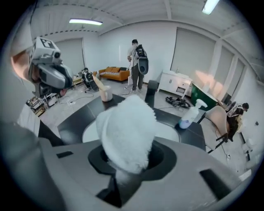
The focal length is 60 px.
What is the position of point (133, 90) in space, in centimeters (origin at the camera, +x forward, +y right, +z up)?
(282.4, 31.6, 69.9)

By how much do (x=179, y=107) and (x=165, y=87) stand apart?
1.120 m

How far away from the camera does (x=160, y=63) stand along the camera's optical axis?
2699mm

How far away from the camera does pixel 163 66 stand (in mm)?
2703

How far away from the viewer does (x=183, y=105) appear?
1894 mm

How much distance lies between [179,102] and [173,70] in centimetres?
187.5

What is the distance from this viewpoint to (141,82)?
264.0 centimetres

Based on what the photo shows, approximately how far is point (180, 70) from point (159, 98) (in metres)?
2.049

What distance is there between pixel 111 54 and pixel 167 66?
366.2cm

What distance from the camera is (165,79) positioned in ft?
7.994

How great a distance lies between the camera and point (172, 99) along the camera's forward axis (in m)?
2.235

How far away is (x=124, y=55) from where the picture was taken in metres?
3.376

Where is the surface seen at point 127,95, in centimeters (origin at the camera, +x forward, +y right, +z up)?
(254.8, 3.2, 44.1)

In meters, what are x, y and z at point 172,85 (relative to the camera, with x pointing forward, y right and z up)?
(2.413, 2.061, 0.911)

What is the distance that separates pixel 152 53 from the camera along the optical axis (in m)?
2.605

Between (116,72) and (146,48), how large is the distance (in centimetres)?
234.5

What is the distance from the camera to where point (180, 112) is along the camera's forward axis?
5.645ft
